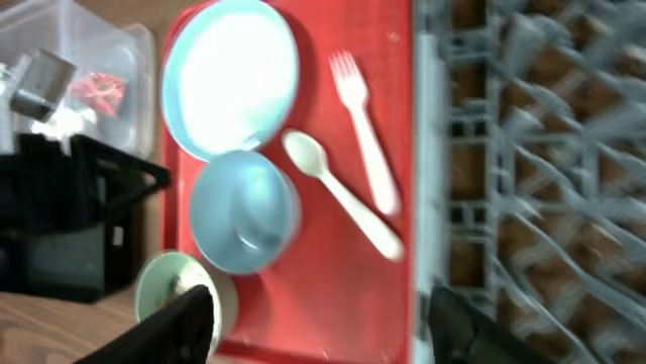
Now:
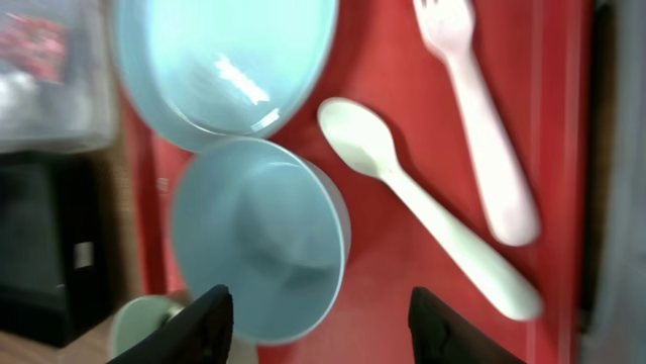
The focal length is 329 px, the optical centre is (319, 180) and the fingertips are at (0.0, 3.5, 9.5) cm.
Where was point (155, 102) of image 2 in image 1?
[183, 131]
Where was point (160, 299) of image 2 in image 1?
[180, 255]
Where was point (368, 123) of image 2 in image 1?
[311, 145]
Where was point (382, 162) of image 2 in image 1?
[319, 168]
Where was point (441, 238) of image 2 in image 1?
[349, 210]
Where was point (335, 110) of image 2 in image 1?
[292, 137]
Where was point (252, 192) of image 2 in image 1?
[242, 187]
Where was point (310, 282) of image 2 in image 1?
[274, 244]
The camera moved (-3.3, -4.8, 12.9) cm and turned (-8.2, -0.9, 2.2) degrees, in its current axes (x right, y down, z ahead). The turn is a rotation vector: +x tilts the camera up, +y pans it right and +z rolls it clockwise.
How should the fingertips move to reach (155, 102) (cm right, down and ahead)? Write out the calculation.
Match in image 1: (183, 131)
Lens distortion: small
Without the rotation = (183, 131) rotated by (8.2, 0.9, -2.2) degrees = (182, 87)
Parallax in x = 182 - 155 = 27 px
Pixels from centre = 182 - 319 = -137 px
Depth = (focal length · move right - pixels from centre · move ahead) / parallax = (329 · (-3.3) - (-137) · 12.9) / 27 = (-1085.7 - (-1767.3)) / 27 = 681.6 / 27 = 25.2 cm
Right of the camera = (x - centre x) · depth / focal length = (155 - 319) · 25.2 / 329 = -12.6 cm
Down from the camera = (y - centre y) · depth / focal length = (102 - 180) · 25.2 / 329 = -6.0 cm
Offset = (right, down, depth) - fingertips = (-12.6, -6.0, 25.2) - (0.0, 3.5, 9.5) = (-12.6, -9.5, 15.7) cm
If I closed now, would that point be between the fingertips? no
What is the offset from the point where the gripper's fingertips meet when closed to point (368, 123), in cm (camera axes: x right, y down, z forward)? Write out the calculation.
Match in image 1: (311, 145)
Lens distortion: small
Without the rotation = (311, 145) rotated by (8.2, 0.9, -2.2) degrees = (314, 97)
Parallax in x = 314 - 368 = -54 px
Pixels from centre = 314 - 319 = -5 px
Depth = (focal length · move right - pixels from centre · move ahead) / parallax = (329 · (-3.3) - (-5) · 12.9) / (-54) = (-1085.7 - (-64.5)) / (-54) = -1021.2 / (-54) = 18.9 cm
Right of the camera = (x - centre x) · depth / focal length = (368 - 319) · 18.9 / 329 = 2.8 cm
Down from the camera = (y - centre y) · depth / focal length = (123 - 180) · 18.9 / 329 = -3.3 cm
Offset = (right, down, depth) - fingertips = (2.8, -3.3, 18.9) - (0.0, 3.5, 9.5) = (2.8, -6.8, 9.4) cm
If I closed now, would that point be between the fingertips? no
